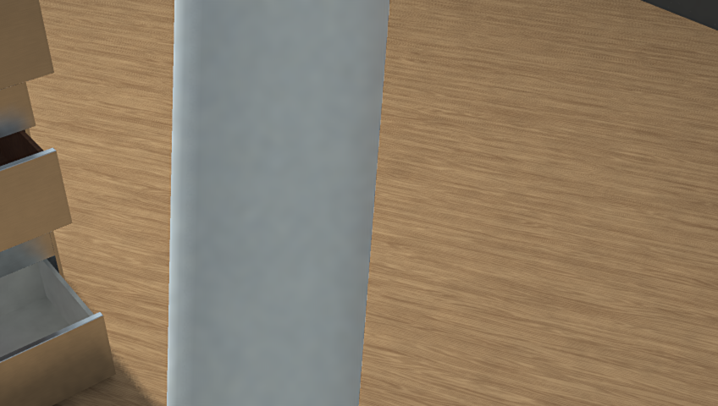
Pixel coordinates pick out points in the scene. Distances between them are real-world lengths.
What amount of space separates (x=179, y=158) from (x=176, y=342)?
50 mm

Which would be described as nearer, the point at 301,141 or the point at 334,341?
the point at 301,141

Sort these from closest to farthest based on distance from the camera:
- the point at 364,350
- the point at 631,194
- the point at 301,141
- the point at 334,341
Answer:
the point at 301,141
the point at 334,341
the point at 364,350
the point at 631,194

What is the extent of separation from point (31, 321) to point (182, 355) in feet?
5.727

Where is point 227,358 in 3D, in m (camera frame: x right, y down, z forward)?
(-0.034, 0.040, 0.251)

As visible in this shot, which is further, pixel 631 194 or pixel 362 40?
pixel 631 194

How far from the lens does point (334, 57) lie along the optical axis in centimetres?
23.3

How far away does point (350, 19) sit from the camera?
23.3 cm

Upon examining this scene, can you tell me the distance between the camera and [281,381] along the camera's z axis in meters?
0.252

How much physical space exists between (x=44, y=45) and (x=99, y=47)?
1.541 meters

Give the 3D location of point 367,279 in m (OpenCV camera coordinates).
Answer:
(0.002, 0.021, 0.264)

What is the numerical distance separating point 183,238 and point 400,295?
67.87 inches

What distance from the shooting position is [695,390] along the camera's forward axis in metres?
1.745

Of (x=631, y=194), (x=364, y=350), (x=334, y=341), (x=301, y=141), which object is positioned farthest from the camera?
(x=631, y=194)

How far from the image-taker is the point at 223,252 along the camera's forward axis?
0.800 feet

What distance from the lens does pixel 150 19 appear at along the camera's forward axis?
303.0 centimetres

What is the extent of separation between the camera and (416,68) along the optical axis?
275.3cm

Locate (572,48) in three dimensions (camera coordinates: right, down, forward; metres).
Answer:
(0.617, -0.446, 2.842)

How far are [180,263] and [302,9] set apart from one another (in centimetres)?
7.4

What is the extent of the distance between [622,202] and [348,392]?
6.683ft

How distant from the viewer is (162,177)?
2.318 meters

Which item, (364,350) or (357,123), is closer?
(357,123)

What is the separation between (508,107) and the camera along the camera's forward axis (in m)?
2.567
